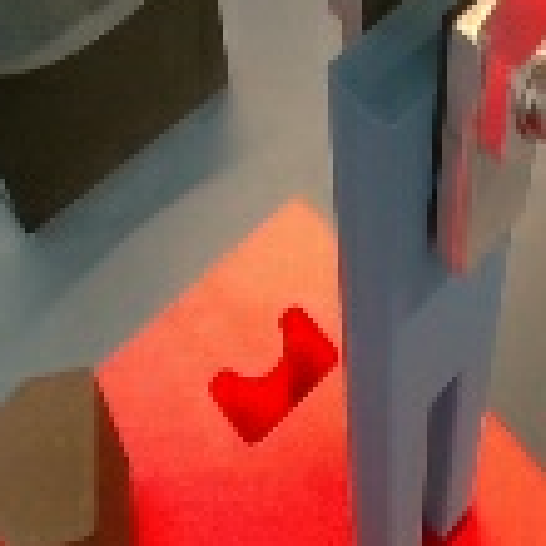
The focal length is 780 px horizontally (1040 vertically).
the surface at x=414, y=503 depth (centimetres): 19.8
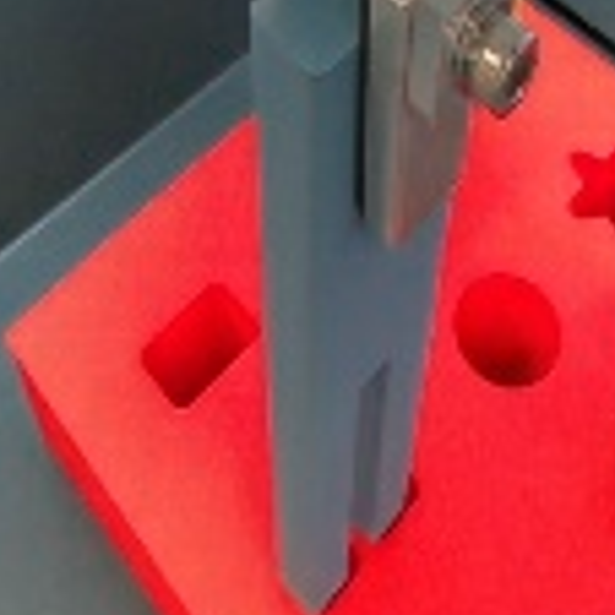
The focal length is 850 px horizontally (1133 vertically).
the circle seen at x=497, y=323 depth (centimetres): 30.5
